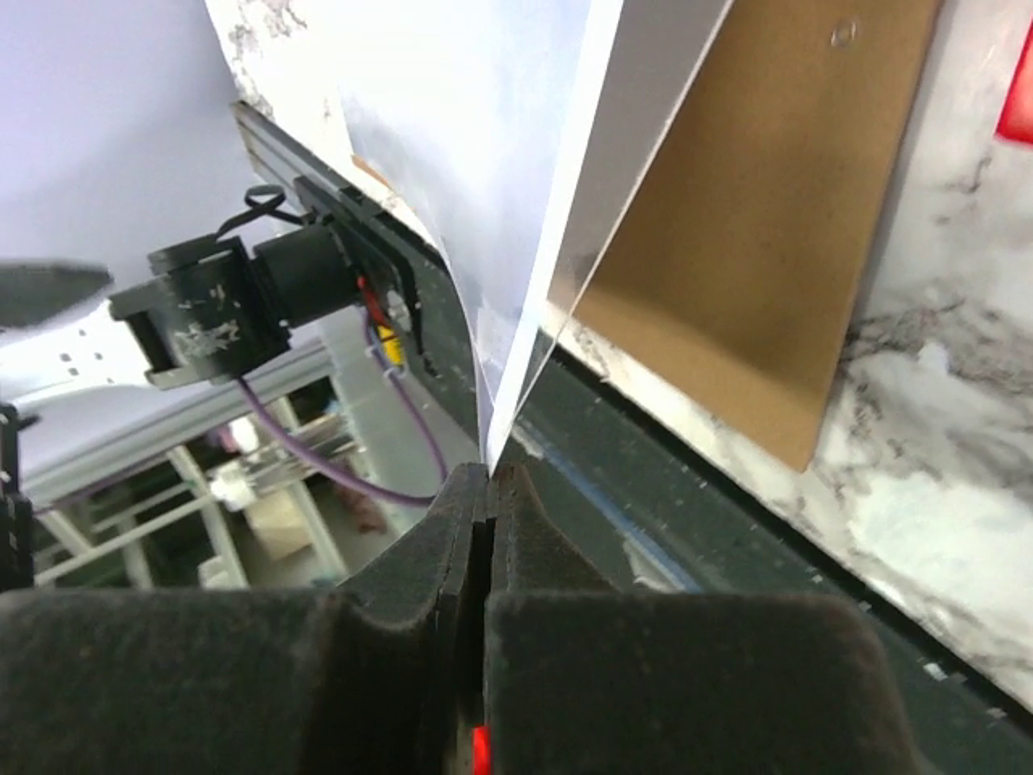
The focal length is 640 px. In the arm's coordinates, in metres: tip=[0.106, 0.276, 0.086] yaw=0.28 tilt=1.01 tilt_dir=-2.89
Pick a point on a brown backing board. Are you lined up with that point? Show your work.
Brown backing board: at (722, 286)
Spot straight below the gripper: (710, 359)
Error right in the picture ≈ -0.003 m
Error up in the picture ≈ 0.024 m
Picture right, in the arm's axes = (cos(yaw), sin(yaw)) = (cos(0.28), sin(0.28)) = (0.961, 0.276)
Picture up, in the arm's axes = (-sin(yaw), cos(yaw)) = (-0.276, 0.961)
Move = error right × picture right + error up × picture up = -0.003 × (0.961, 0.276) + 0.024 × (-0.276, 0.961) = (-0.010, 0.022) m
Target = tip + move = (0.106, 0.276) + (-0.010, 0.022) = (0.096, 0.298) m
Length of the move = √((-0.010)² + 0.022²) = 0.024 m
Lined up (within 0.02 m)? 0.024 ≥ 0.02, so no
